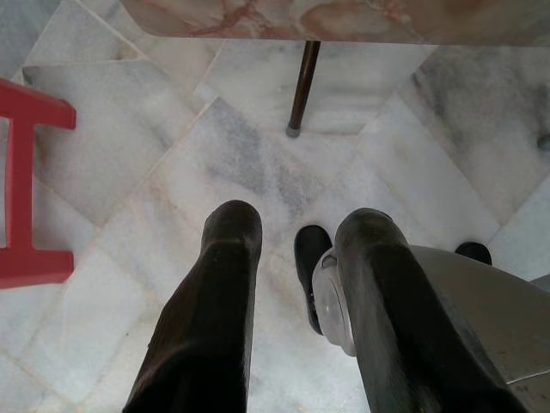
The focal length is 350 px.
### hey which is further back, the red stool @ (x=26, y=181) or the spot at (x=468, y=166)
the spot at (x=468, y=166)

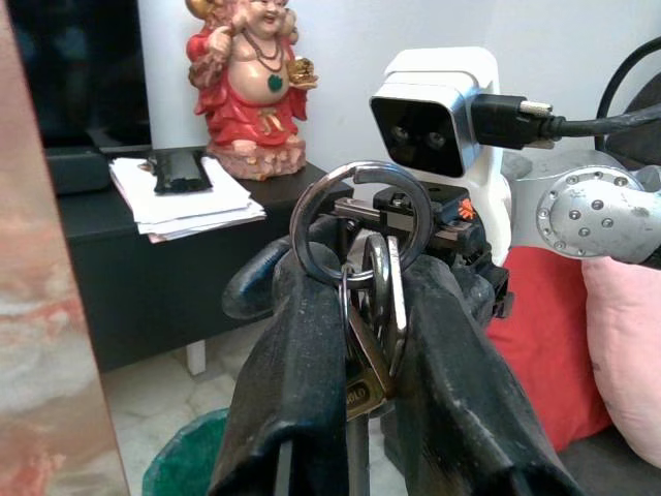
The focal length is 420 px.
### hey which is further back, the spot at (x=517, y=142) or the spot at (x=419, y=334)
the spot at (x=517, y=142)

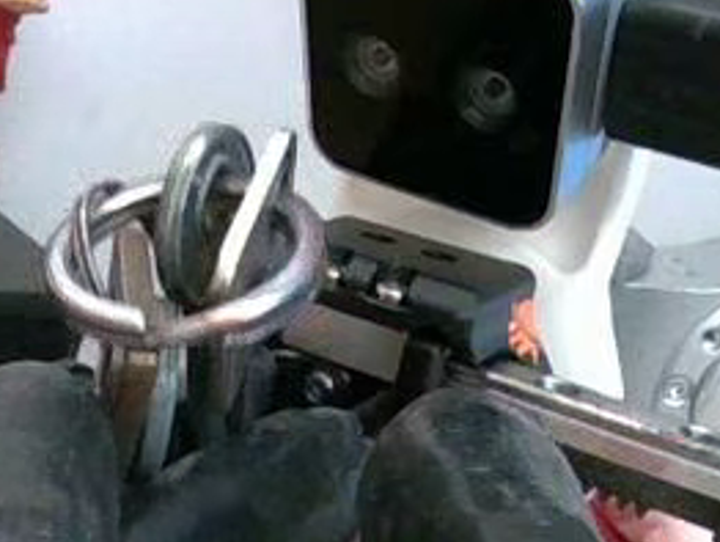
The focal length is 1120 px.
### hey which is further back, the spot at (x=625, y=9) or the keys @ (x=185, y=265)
the spot at (x=625, y=9)

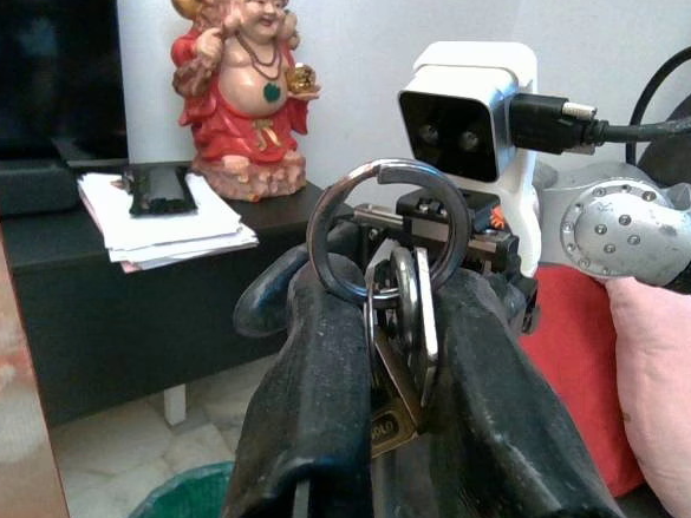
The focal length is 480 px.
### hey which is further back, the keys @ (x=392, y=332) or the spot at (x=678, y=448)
the spot at (x=678, y=448)

